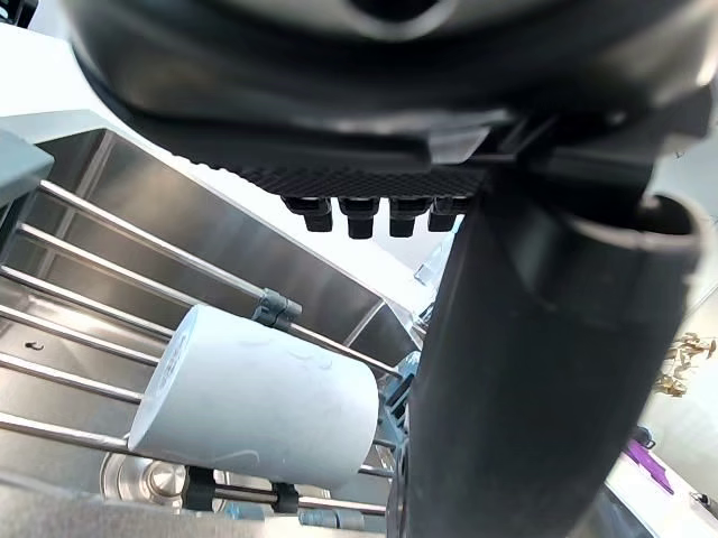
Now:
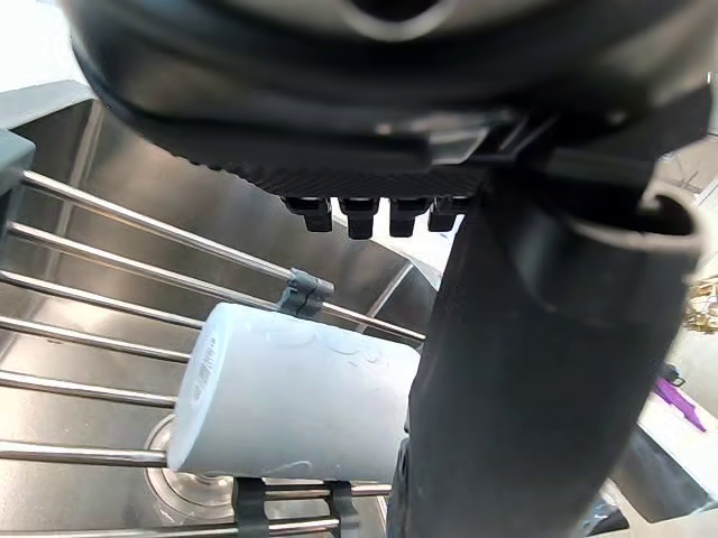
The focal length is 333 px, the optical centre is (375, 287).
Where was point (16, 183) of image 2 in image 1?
[32, 189]
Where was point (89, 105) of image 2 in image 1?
[102, 133]
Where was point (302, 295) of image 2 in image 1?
[272, 314]
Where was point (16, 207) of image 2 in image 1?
[27, 210]
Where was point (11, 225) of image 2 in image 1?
[20, 226]
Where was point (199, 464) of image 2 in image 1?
[155, 444]
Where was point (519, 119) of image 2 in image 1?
on the gripper
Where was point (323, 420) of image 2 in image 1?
[273, 413]
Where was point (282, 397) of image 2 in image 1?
[238, 387]
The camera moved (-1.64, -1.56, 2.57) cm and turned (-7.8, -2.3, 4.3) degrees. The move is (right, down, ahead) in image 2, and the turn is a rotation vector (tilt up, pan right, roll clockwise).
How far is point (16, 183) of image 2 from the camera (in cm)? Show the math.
In image 1: (32, 189)
Lens distortion: too large to triangulate
Depth by eye ≈ 15.0 cm
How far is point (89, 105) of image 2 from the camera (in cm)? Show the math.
In image 1: (102, 133)
Lens distortion: small
Without the rotation = (102, 133) rotated by (7.8, 2.3, -4.3) degrees = (93, 102)
Shift in x = 93 - 89 = 4 px, too small to triangulate
Depth by eye ≈ 24.9 cm
